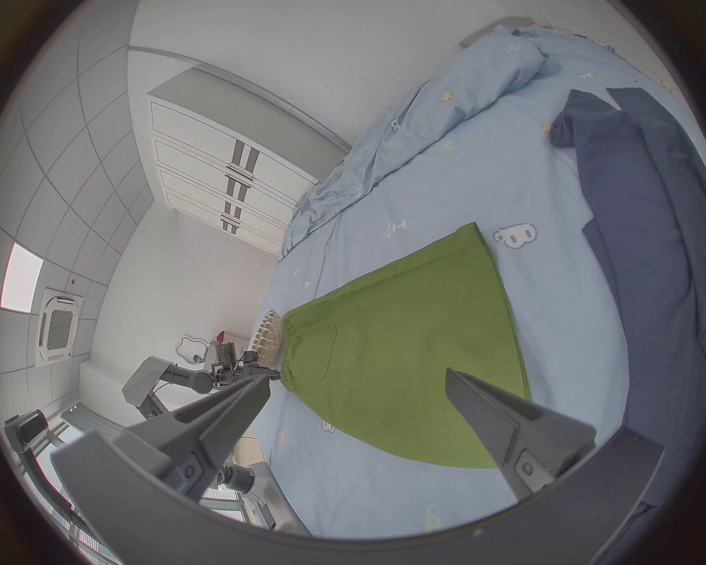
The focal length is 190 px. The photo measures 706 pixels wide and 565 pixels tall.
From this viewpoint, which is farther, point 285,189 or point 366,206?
point 285,189

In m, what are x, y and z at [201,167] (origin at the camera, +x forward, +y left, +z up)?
(1.190, 1.265, 0.972)

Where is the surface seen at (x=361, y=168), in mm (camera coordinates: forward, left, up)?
(565, -31, 373)

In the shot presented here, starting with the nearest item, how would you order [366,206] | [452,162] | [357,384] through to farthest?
[357,384]
[452,162]
[366,206]

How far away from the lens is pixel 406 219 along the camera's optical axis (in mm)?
365

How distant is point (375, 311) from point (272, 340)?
39.7 cm

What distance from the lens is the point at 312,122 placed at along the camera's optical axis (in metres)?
1.239

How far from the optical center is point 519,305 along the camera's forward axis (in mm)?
159

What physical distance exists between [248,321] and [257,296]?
476 mm

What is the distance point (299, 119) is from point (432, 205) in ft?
5.210

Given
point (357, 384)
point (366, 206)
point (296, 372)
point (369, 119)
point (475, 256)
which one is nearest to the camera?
point (475, 256)

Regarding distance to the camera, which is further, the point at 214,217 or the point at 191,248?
the point at 191,248

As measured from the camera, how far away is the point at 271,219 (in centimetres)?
179.5

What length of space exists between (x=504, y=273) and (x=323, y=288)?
1.453 ft

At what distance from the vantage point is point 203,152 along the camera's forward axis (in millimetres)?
1042

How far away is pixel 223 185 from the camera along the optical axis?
1381 mm

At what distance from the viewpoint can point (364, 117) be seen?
3.804 ft

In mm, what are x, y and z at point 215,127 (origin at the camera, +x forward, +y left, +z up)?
(863, 901, 1023)

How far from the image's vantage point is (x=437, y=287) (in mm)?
238

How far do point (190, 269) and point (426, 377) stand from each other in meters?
3.634

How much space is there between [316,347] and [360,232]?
311 millimetres

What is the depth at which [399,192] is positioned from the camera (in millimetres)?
425
